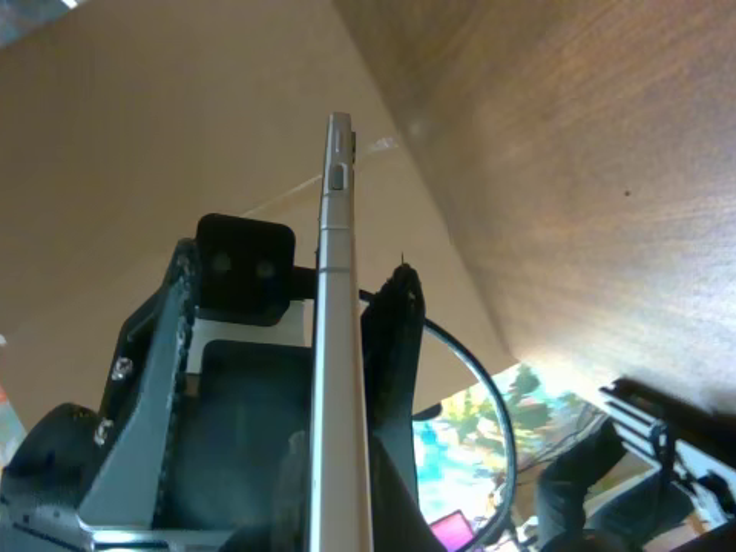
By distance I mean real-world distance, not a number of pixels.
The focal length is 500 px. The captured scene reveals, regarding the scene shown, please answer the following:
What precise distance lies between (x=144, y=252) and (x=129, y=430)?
0.74 metres

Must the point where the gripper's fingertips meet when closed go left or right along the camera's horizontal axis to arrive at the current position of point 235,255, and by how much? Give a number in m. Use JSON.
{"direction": "left", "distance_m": 0.053}

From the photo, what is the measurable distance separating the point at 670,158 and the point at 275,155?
2.048ft

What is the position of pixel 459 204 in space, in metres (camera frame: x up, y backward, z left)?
(0.093, -0.656, -0.118)

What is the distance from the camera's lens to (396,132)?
0.79 meters

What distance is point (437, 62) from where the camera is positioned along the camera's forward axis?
0.49m

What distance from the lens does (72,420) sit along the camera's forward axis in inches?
8.97

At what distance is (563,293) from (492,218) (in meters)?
0.12

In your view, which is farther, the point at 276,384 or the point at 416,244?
the point at 416,244

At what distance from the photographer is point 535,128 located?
14.70 inches

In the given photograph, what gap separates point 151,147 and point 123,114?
0.07 meters

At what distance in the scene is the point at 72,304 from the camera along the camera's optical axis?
807 mm

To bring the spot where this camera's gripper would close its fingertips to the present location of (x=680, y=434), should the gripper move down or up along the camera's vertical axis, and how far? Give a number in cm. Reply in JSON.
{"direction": "down", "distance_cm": 7.1}

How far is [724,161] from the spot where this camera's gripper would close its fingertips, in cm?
22.9

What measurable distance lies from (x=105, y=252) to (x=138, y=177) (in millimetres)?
136

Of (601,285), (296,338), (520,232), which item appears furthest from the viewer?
(520,232)

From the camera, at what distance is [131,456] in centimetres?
12.7

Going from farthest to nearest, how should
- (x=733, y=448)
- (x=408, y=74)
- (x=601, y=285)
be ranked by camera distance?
(x=408, y=74)
(x=601, y=285)
(x=733, y=448)

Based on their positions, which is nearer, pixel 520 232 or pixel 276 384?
pixel 276 384

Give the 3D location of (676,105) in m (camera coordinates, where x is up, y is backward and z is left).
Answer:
(0.080, -0.238, -0.145)

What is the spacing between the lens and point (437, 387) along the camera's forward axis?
0.82 m

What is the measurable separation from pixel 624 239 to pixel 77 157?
80.3 centimetres

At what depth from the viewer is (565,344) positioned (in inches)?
21.43

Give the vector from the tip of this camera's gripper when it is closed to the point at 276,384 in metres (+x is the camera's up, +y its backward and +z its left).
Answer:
(-0.003, -0.078, 0.027)

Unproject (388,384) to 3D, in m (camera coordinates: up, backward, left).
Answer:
(-0.030, -0.138, -0.006)

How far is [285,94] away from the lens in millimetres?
780

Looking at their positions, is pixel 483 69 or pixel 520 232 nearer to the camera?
pixel 483 69
